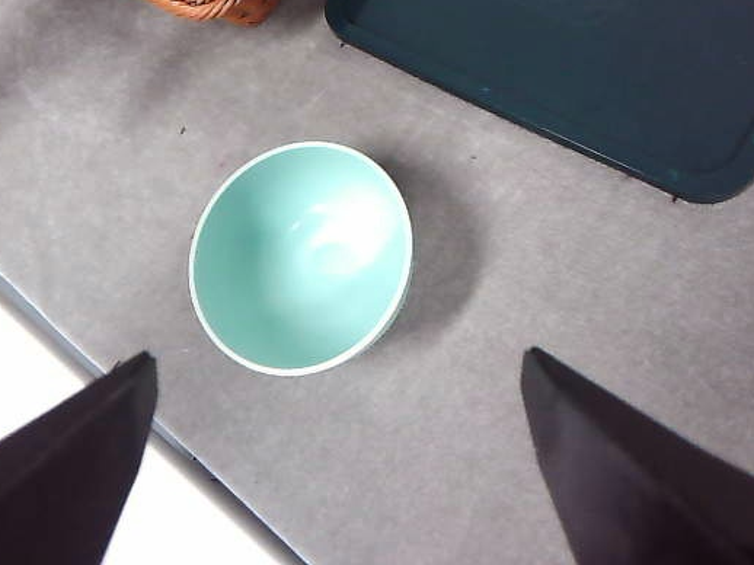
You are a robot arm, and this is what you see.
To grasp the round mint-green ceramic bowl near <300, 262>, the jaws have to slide left.
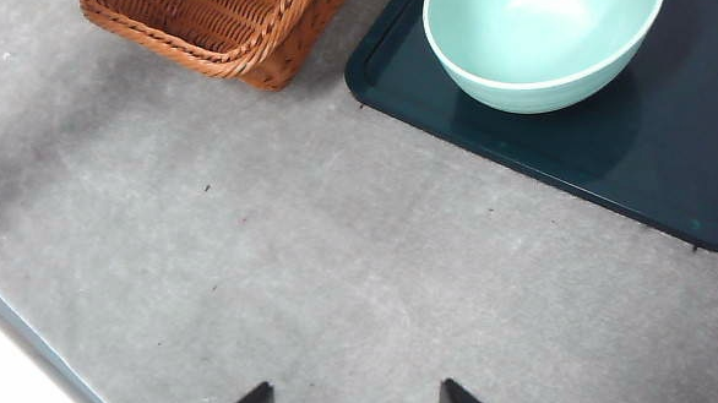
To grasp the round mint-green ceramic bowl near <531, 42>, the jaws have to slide right.
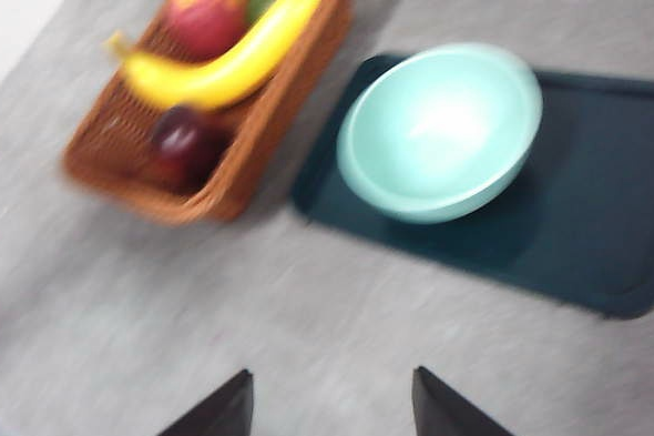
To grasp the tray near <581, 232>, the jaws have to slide right.
